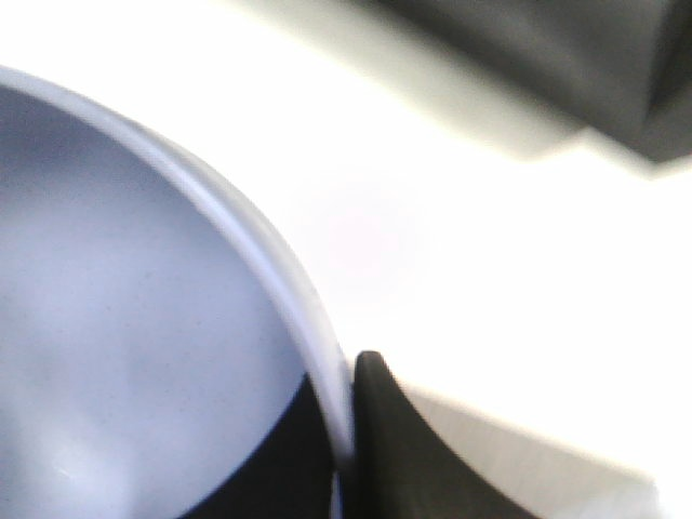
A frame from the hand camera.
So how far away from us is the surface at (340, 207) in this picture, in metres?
0.390 metres
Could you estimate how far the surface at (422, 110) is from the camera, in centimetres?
34.2 centimetres
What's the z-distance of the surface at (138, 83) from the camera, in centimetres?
32.8 centimetres
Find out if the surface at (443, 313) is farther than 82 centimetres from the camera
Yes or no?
No
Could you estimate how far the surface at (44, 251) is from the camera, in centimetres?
15.1 centimetres
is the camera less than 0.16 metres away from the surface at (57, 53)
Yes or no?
No
